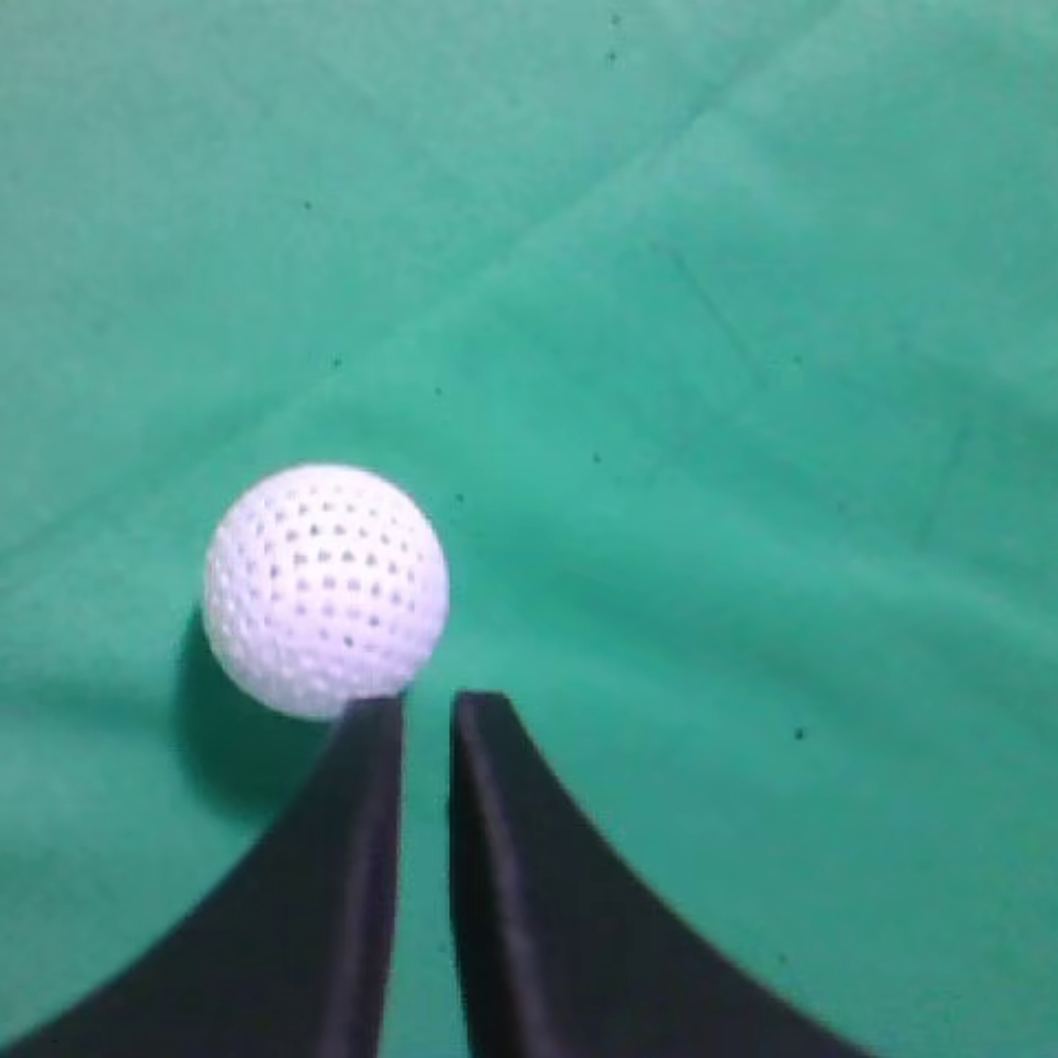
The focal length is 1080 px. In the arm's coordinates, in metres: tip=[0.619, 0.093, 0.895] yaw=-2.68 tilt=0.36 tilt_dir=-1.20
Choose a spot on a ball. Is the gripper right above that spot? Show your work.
Ball: pixel (322, 567)
Spot straight below the gripper: (412, 657)
Offset right in the image ~ -0.014 m
Offset up in the image ~ 0.021 m
Image right, in the arm's axes = (cos(yaw), sin(yaw)) = (cos(-2.68), sin(-2.68)) = (-0.895, -0.445)
Image up, in the arm's axes = (-sin(yaw), cos(yaw)) = (0.445, -0.895)
Move = offset right * image right + offset up * image up = -0.014 * (-0.895, -0.445) + 0.021 * (0.445, -0.895) = (0.022, -0.013) m
Goal = tip + move = (0.619, 0.093) + (0.022, -0.013) = (0.641, 0.080) m
Length of the move = sqrt(0.022**2 + (-0.013)**2) = 0.026 m
Lined up (within 0.02 m)? 0.026 >= 0.02, so no
